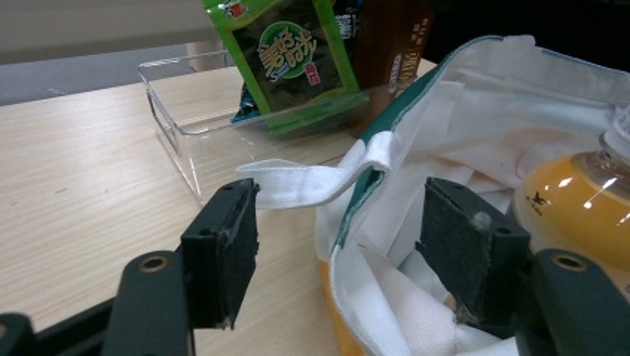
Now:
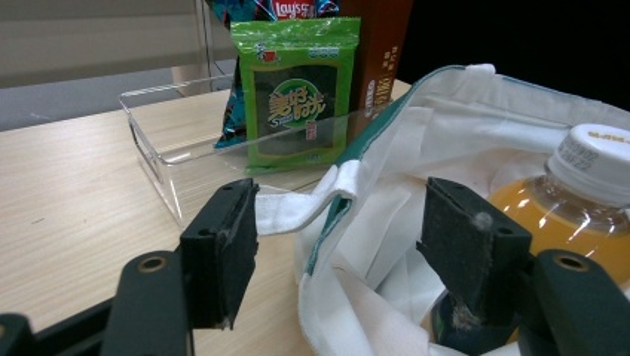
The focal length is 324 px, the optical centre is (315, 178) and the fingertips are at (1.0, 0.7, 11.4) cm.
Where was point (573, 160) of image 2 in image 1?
out of view
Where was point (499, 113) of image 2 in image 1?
[535, 90]
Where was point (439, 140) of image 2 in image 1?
[468, 117]
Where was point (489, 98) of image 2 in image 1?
[525, 73]
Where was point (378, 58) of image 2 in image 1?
[406, 31]
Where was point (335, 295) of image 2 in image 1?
[361, 271]
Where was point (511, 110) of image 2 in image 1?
[548, 87]
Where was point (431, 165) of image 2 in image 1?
[457, 144]
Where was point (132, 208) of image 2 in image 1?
[152, 180]
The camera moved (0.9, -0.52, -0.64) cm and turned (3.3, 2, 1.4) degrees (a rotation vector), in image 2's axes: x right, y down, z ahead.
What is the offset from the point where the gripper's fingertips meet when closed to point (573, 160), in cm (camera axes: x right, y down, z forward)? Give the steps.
Match in image 1: out of view, so can't triangulate
Depth ≈ 12.2 cm
Right of the camera = (x - centre x) * depth / focal length = (573 - 315) * 12.2 / 324 = 9.7 cm
Down from the camera = (y - centre y) * depth / focal length = (160 - 178) * 12.2 / 324 = -0.7 cm
Offset = (right, down, depth) - fingertips = (9.7, -0.7, 12.2) - (1.0, 0.7, 11.4) = (8.7, -1.4, 0.8) cm
Between the fingers? no
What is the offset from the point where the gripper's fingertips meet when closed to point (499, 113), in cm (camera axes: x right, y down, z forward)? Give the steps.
Match in image 1: (535, 90)
Lens distortion: small
Corrected for the turn = (535, 90) rotated by (-3.3, -2, -1.4) degrees = (514, 106)
Disparity in x = 514 - 499 = 15 px
Pixels from centre = 514 - 315 = 199 px
Depth = (focal length * move right - pixels from centre * move ahead) / disparity = (324 * 0.9 - 199 * (-0.64)) / 15 = (291.6 - (-127.36)) / 15 = 418.96 / 15 = 27.9 cm
Right of the camera ≈ 16.1 cm
Down from the camera ≈ -5.6 cm
Offset = (right, down, depth) - fingertips = (16.1, -5.6, 27.9) - (1.0, 0.7, 11.4) = (15.1, -6.3, 16.5) cm
Between the fingers? no
